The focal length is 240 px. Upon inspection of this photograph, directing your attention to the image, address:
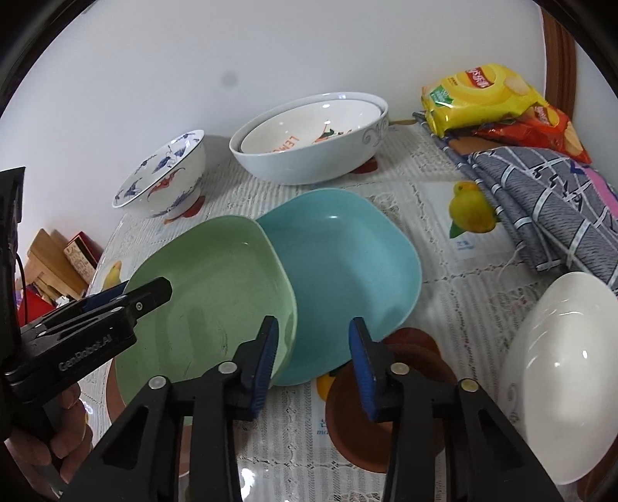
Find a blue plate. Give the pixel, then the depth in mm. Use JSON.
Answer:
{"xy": [348, 270], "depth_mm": 183}

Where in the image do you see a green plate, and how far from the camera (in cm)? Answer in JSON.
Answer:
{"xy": [209, 305], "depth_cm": 15.9}

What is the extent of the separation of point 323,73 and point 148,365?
415 mm

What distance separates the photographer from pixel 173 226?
0.301 metres

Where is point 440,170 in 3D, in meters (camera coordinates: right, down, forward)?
(0.147, -0.109, 0.233)

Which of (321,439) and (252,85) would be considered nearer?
(321,439)

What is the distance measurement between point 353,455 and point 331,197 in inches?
7.50

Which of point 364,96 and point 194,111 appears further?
point 194,111

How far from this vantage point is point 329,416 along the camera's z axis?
0.345ft

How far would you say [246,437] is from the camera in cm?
12.8

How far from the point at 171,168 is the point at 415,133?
338mm

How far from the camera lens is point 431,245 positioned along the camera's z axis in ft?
0.592

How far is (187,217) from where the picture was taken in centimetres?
30.4

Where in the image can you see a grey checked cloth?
[541,209]

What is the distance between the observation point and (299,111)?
30.6 cm

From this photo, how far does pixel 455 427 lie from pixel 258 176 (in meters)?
0.270

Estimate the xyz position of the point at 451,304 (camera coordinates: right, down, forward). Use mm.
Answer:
(99, 29, 148)

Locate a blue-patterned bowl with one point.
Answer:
[162,174]

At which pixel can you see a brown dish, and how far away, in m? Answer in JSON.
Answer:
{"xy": [358, 432], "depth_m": 0.104}

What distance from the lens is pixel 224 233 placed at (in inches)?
6.80

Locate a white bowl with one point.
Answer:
(556, 371)

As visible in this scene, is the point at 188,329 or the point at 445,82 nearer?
the point at 188,329

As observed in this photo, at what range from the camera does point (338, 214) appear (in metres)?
0.204
